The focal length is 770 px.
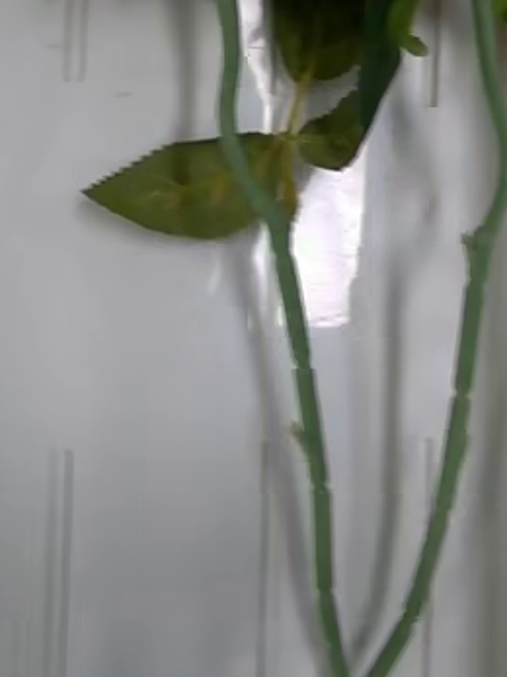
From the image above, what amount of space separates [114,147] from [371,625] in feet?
0.52

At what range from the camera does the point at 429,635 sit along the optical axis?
241 millimetres

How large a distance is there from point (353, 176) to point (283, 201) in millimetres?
27

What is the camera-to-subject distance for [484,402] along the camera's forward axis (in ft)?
0.78

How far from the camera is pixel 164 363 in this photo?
0.730ft

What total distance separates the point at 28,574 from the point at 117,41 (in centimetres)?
15.0

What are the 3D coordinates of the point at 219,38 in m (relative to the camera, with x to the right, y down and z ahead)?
(-0.010, -0.088, 0.217)

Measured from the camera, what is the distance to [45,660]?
22.4cm

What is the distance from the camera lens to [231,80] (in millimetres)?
210

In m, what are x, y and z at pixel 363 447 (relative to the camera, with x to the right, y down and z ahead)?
(0.033, 0.032, 0.233)

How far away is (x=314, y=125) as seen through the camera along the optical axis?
20.9cm

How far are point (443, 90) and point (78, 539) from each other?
0.557 ft

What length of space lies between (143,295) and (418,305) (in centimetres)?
8.2

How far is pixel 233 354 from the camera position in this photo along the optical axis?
0.23 meters

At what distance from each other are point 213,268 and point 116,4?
0.264 feet

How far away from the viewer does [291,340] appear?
0.23 meters

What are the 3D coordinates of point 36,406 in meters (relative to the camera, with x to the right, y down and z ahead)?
(-0.059, 0.018, 0.218)

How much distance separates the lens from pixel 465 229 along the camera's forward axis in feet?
0.77
